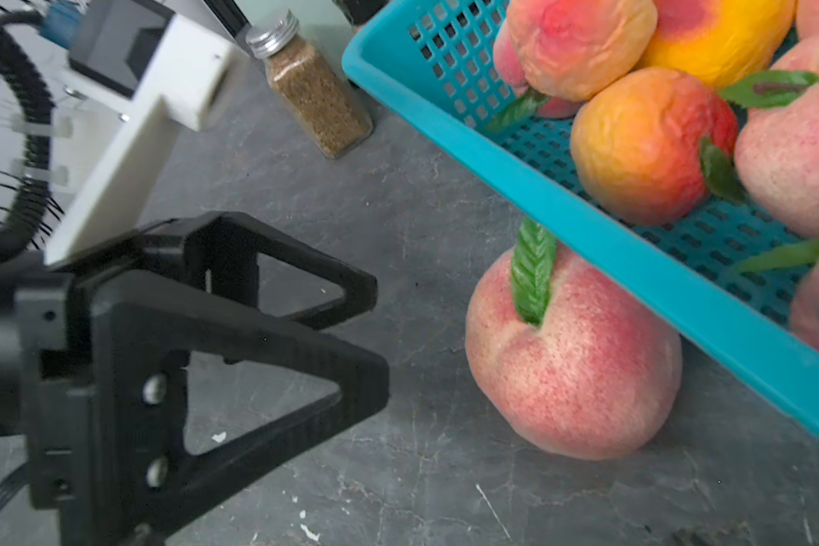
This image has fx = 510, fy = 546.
sensor-to-red-orange peach seen at 580,379 distance: 17cm
left or right from the fingertips to the green leaf seen at 534,254: Right
fingertips to the green leaf seen at 534,254 along approach axis: 10cm
the red-orange peach seen at 580,379 side-to-side offset from the jaws: Right 5cm
